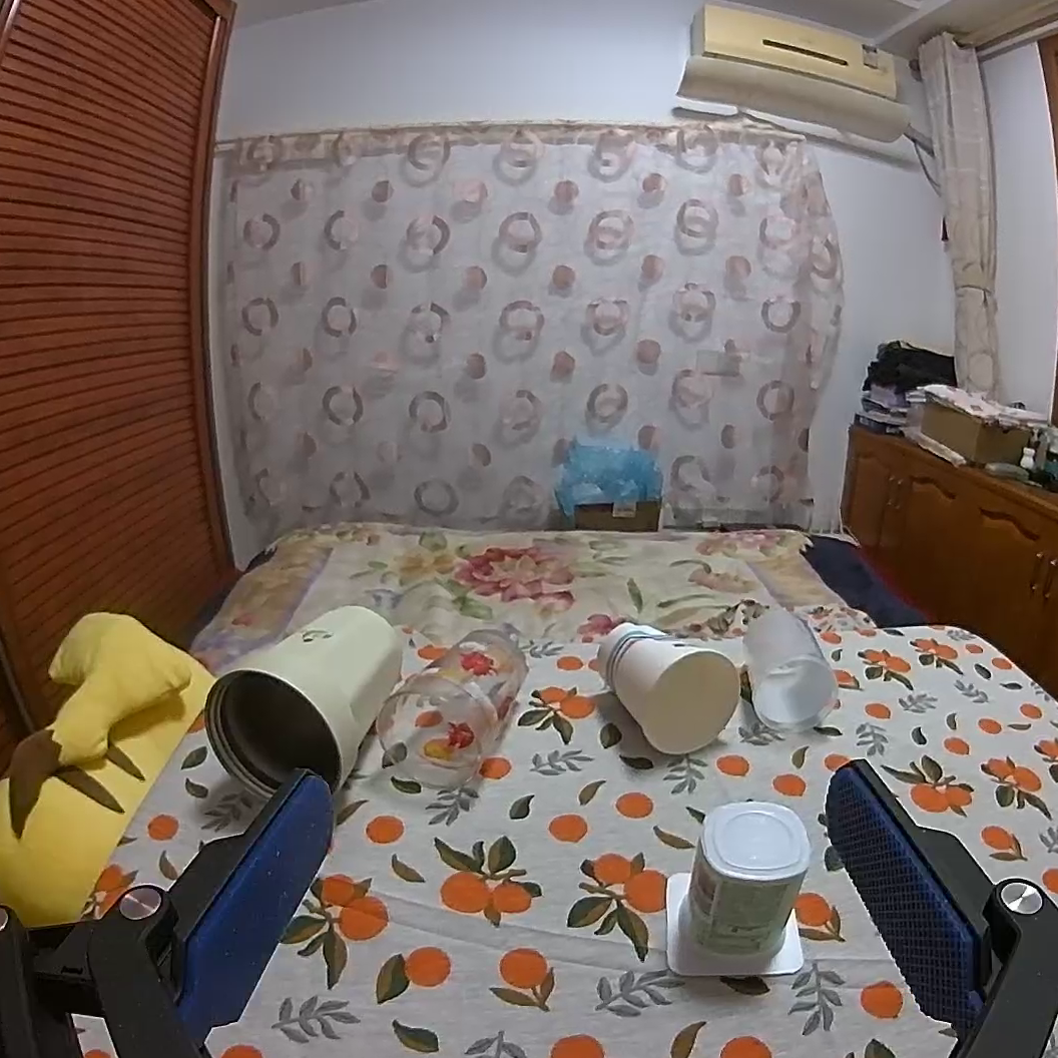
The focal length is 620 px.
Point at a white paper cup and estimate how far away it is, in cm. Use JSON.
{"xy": [668, 682], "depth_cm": 35.7}
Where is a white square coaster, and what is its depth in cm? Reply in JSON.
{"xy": [733, 959], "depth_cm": 23.7}
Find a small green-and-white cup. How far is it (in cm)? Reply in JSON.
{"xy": [747, 872], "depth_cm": 21.6}
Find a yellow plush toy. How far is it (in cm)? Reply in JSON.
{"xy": [72, 757], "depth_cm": 40.0}
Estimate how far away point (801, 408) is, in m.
2.167
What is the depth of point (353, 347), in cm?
196.7
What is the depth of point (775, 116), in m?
1.715
